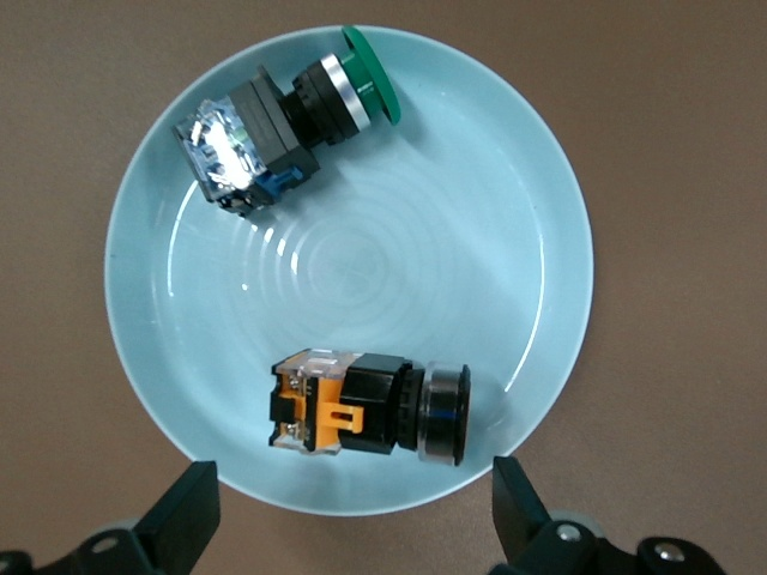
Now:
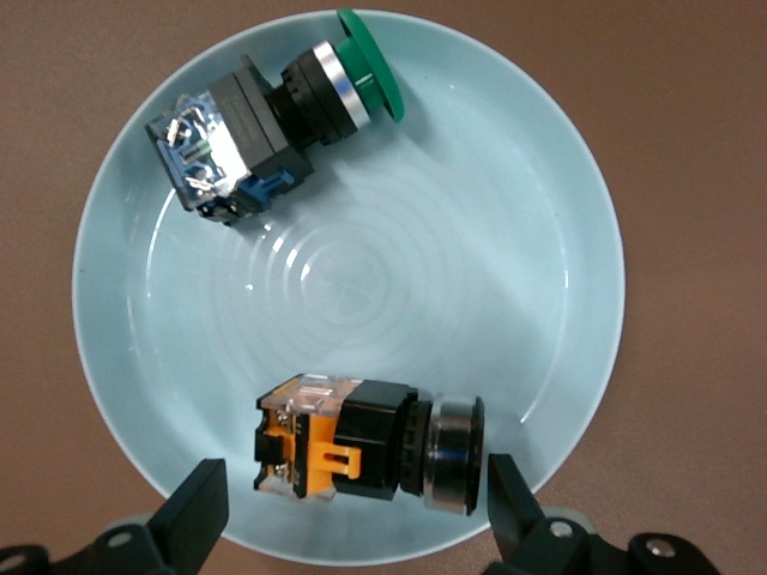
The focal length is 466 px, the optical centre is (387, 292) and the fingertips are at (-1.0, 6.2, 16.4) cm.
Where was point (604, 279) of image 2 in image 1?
[576, 264]
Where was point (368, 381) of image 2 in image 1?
[368, 354]
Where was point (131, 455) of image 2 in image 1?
[157, 420]
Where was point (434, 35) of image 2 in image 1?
[427, 48]
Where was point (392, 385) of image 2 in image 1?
[389, 357]
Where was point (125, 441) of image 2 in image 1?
[151, 407]
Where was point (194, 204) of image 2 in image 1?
[215, 196]
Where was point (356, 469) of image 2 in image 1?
[359, 425]
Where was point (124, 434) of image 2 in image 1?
[150, 401]
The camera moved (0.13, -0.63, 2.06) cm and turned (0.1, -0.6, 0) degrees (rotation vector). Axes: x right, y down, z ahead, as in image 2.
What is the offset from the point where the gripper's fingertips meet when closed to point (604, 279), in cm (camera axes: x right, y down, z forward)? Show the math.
Same point in image 1: (576, 264)
Lens distortion: small
With the camera's turn undone = (576, 264) rotated by (-0.1, 0.6, 0) degrees = (582, 265)
Disparity in x = 582 − 604 = -22 px
Pixels from centre = 582 − 387 = 195 px
Depth = (focal length × move right − pixels from centre × move ahead) / disparity = (466 × 0.13 − 195 × 2.06) / (-22) = (60.58 − 401.7) / (-22) = -341.12 / (-22) = 15.5 cm
Right of the camera = (x − centre x) × depth / focal length = (604 − 387) × 15.5 / 466 = 7.2 cm
Down from the camera = (y − centre y) × depth / focal length = (279 − 292) × 15.5 / 466 = -0.4 cm
Offset = (right, down, depth) − fingertips = (7.2, -0.4, 15.5) − (-1.0, 6.2, 16.4) = (8.2, -6.6, -0.9) cm
Between the fingers? no
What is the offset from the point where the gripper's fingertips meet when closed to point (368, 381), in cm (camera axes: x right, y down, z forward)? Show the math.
Same point in image 1: (368, 354)
Lens distortion: small
With the camera's turn undone = (368, 354) rotated by (-0.1, 0.6, 0) degrees = (373, 355)
Disparity in y = 355 − 381 = -26 px
Pixels from centre = 355 − 292 = 63 px
Depth = (focal length × move down − pixels from centre × move ahead) / disparity = (466 × (-0.63) − 63 × 2.06) / (-26) = (-293.58 − 129.78) / (-26) = -423.36 / (-26) = 16.3 cm
Right of the camera = (x − centre x) × depth / focal length = (368 − 387) × 16.3 / 466 = -0.7 cm
Down from the camera = (y − centre y) × depth / focal length = (381 − 292) × 16.3 / 466 = 3.1 cm
Offset = (right, down, depth) − fingertips = (-0.7, 3.1, 16.3) − (-1.0, 6.2, 16.4) = (0.3, -3.1, -0.1) cm
Between the fingers? no
